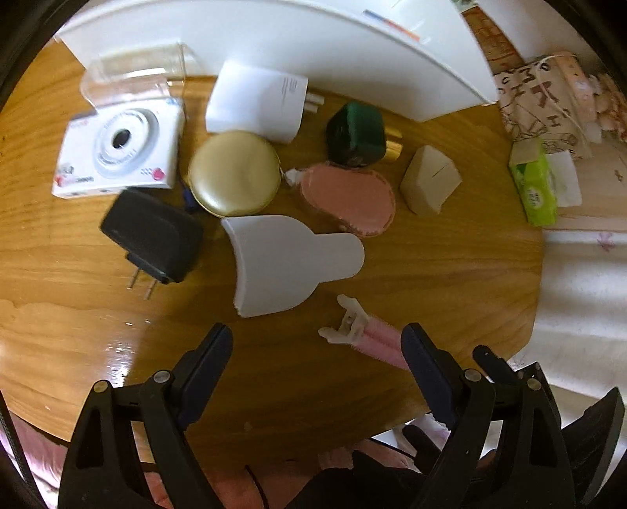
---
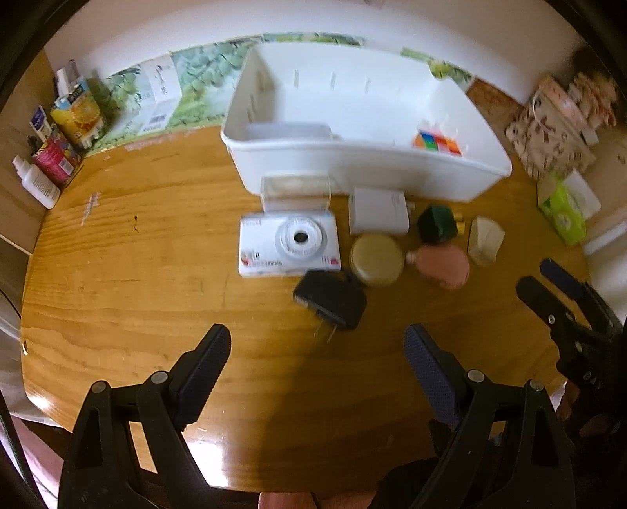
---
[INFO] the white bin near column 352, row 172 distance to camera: 21 cm
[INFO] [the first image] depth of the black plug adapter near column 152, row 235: 10 cm
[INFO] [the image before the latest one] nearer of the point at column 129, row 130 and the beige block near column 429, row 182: The point at column 129, row 130
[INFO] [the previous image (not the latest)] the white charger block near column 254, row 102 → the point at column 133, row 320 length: 15 cm
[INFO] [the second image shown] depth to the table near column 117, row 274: 20 cm
